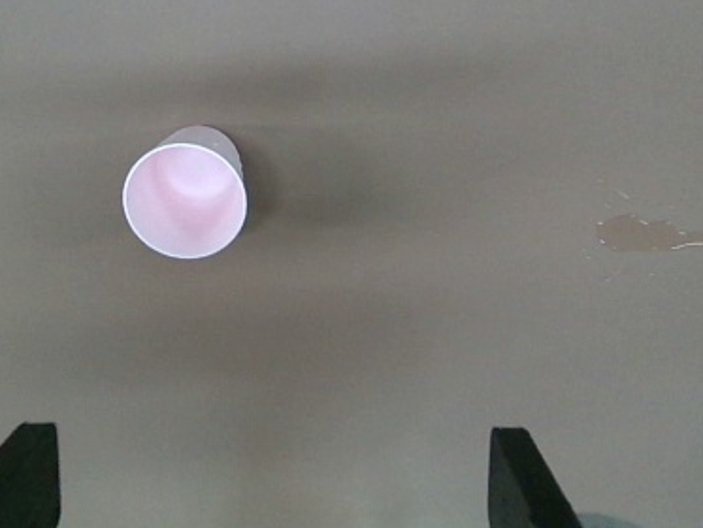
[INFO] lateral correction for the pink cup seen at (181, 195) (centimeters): left by 9.2
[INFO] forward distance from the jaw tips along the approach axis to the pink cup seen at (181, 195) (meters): 0.357
